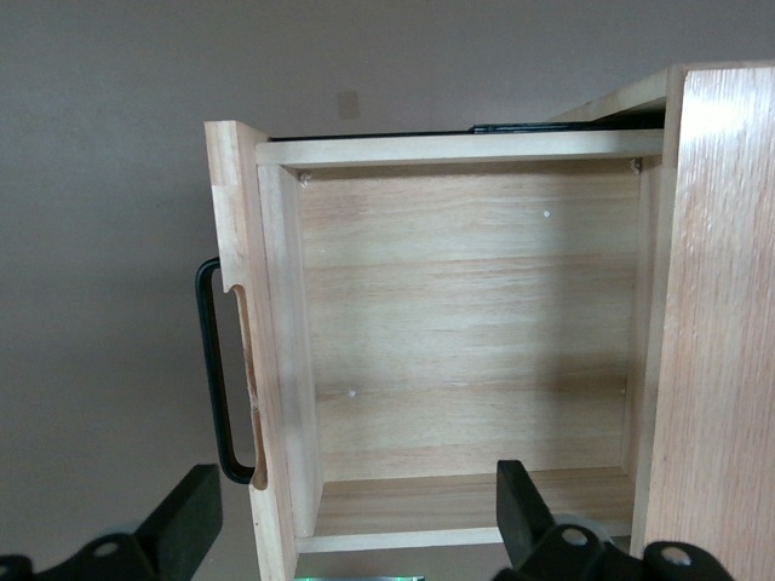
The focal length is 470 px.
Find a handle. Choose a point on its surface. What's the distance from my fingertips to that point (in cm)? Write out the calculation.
Where the fingertips would meet: pixel (356, 448), depth ≈ 16.3 cm
Handle: pixel (237, 472), depth ≈ 33.8 cm
Forward = object depth − fingertip depth = 33.8 − 16.3 = 17.5 cm
Right of the fingertips ≈ -9.9 cm
Down from the fingertips ≈ 7.4 cm
Total distance = √(forward² + right² + down²) = √(17.5² + (-9.9)² + 7.4²) = 21.4 cm
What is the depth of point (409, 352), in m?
0.380
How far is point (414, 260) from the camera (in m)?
0.363
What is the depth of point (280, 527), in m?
0.300
